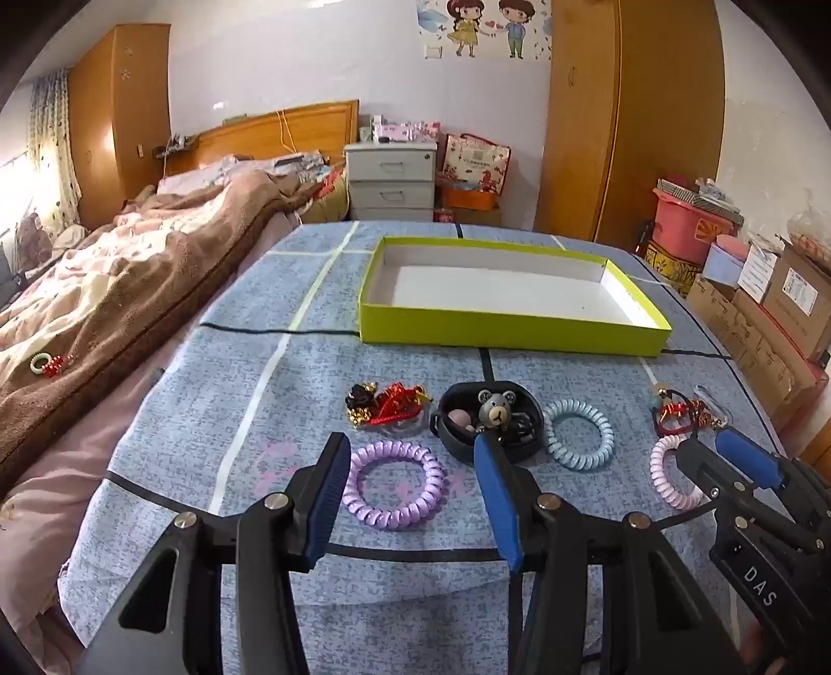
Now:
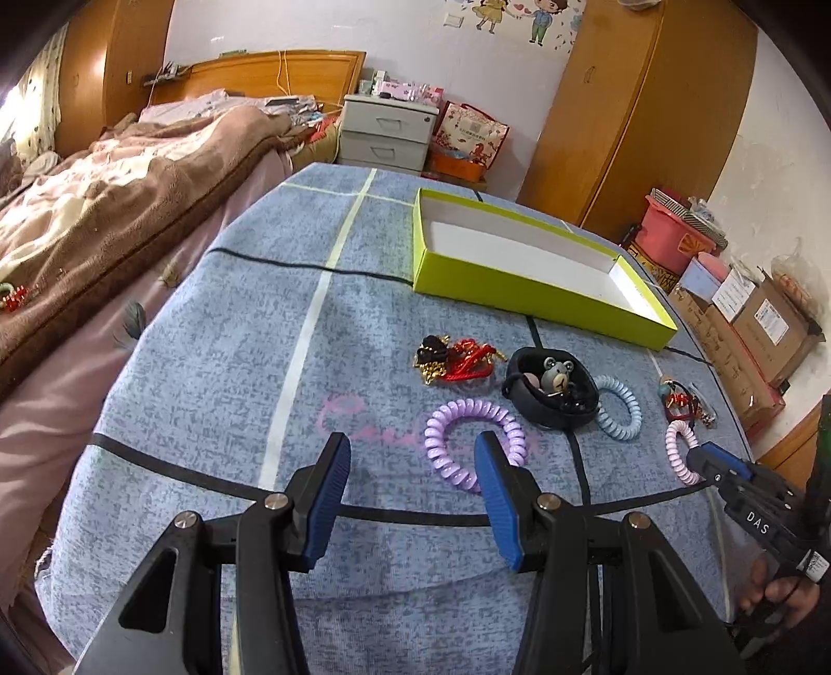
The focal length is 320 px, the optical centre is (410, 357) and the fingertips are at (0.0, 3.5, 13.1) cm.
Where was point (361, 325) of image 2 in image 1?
[307, 380]
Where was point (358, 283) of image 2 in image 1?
[311, 341]
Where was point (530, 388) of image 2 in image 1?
[450, 426]
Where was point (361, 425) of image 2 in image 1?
[289, 467]
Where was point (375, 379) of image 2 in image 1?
[309, 427]
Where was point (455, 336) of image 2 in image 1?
[393, 380]
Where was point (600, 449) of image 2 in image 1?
[548, 484]
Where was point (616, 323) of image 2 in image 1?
[589, 337]
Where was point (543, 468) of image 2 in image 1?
[462, 507]
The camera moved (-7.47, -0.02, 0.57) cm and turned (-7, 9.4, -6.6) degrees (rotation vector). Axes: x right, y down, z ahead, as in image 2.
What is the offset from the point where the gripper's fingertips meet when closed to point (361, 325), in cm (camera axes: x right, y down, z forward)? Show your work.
Same point in image 1: (307, 380)
Lens distortion: small
Without the rotation = (307, 380) rotated by (7, -9.4, 6.6) degrees = (245, 325)
Shift in x = 245 - 361 = -116 px
Pixels from centre = 245 - 410 = -165 px
Depth = (focal length * move right - pixels from centre * move ahead) / shift = (320 * (-7.47) - (-165) * 0.57) / (-116) = (-2390.4 - (-94.05)) / (-116) = -2296.35 / (-116) = 19.8 cm
Right of the camera = (x - centre x) * depth / focal length = (361 - 410) * 19.8 / 320 = -3.0 cm
Down from the camera = (y - centre y) * depth / focal length = (325 - 357) * 19.8 / 320 = -2.0 cm
Offset = (right, down, depth) - fingertips = (-3.0, -2.0, 19.8) - (0.0, 3.5, 13.1) = (-3.0, -5.5, 6.7) cm
Would the fingertips close on that exact spot? no
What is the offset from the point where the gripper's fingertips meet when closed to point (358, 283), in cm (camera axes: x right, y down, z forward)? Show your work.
Same point in image 1: (311, 341)
Lens distortion: small
Without the rotation = (311, 341) rotated by (7, -9.4, 6.6) degrees = (253, 283)
Shift in x = 253 - 358 = -105 px
Pixels from centre = 253 - 410 = -157 px
Depth = (focal length * move right - pixels from centre * move ahead) / shift = (320 * (-7.47) - (-157) * 0.57) / (-105) = (-2390.4 - (-89.49)) / (-105) = -2300.91 / (-105) = 21.9 cm
Right of the camera: about -3.7 cm
Down from the camera: about -5.2 cm
Offset = (right, down, depth) - fingertips = (-3.7, -5.2, 21.9) - (0.0, 3.5, 13.1) = (-3.7, -8.7, 8.8) cm
Would the fingertips close on that exact spot? no
